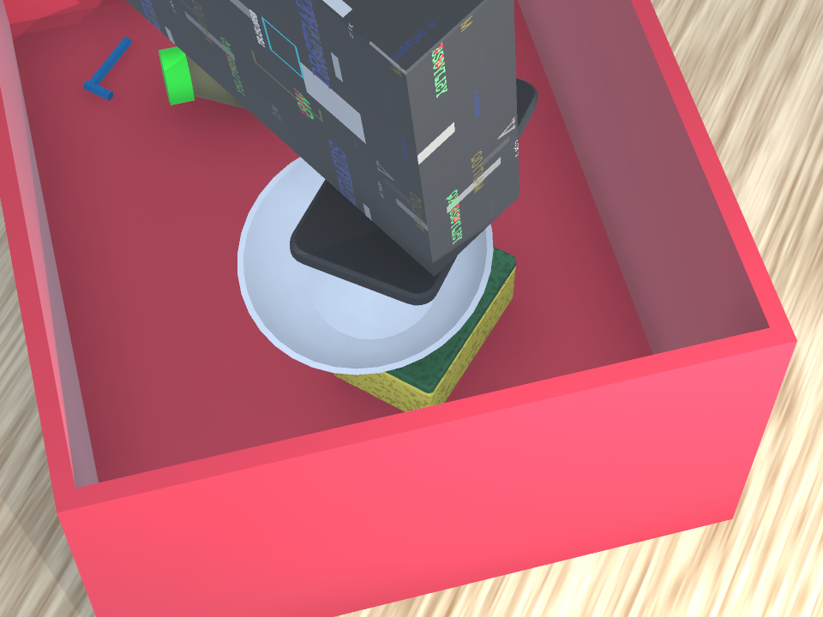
**From the camera's point of view, is the hex key near x=105, y=70 more than 40cm away?**
Yes.

**Could you estimate how far the surface at x=789, y=499 is from the camera, in centimetres? Round it.**
About 89cm.

**please estimate depth for the surface at x=159, y=252
[centimetres] Round it.**
Its depth is about 96cm.

**So how far away from us is the surface at x=63, y=548 in this picture, in centimetres? Round it.**
It's 88cm away.

**How much is the distance from the surface at x=748, y=197 to the hex key near x=105, y=70, in centimetres? Round it.**
I get 36cm.

**What is the depth separation between the surface at x=340, y=440 and the surface at x=351, y=594, the farther of the two, in centimetres? Round it.**
Something like 13cm.

